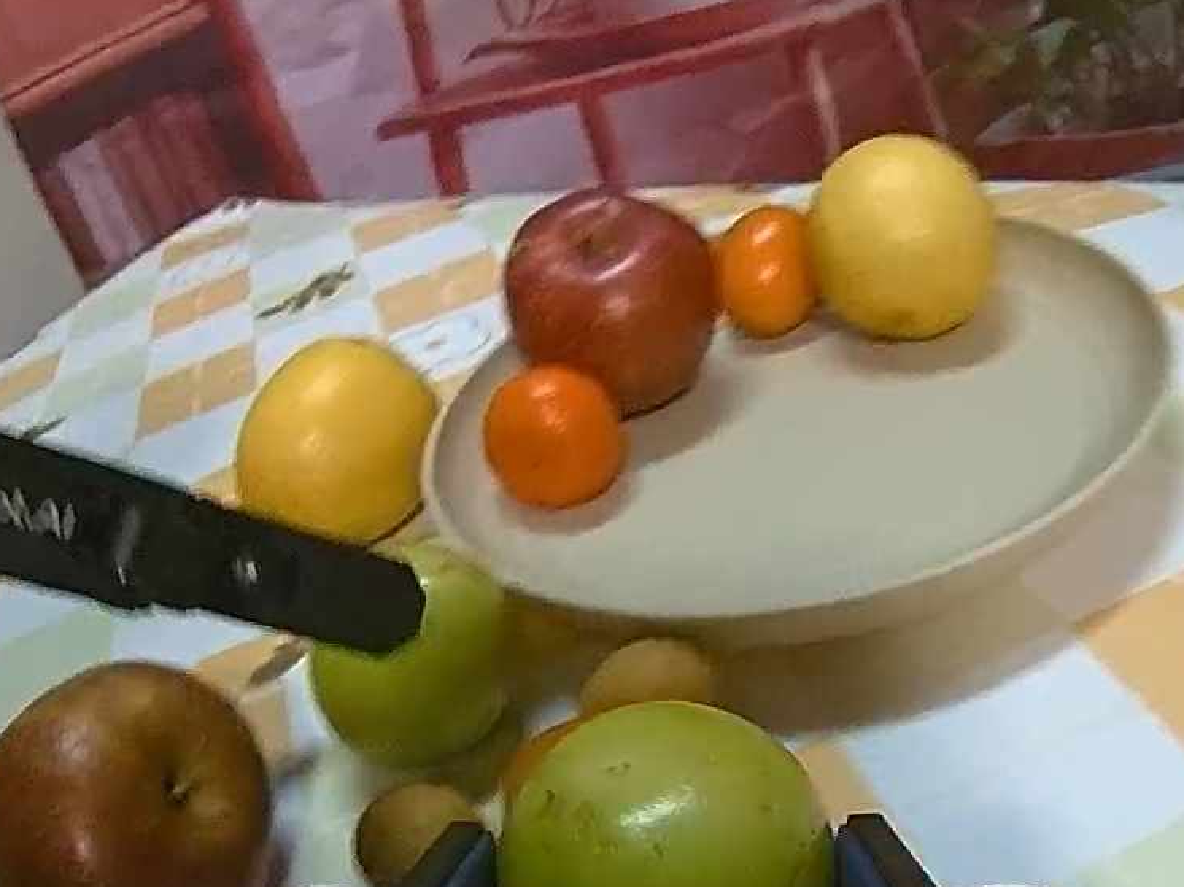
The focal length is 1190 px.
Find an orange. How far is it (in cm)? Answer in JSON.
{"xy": [547, 426], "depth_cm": 29.9}
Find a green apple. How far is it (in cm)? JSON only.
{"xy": [661, 849], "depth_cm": 12.5}
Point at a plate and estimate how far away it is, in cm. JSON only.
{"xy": [830, 484], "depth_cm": 29.7}
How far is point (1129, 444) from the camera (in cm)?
24.4
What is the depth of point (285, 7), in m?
0.80
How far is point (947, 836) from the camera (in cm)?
20.9
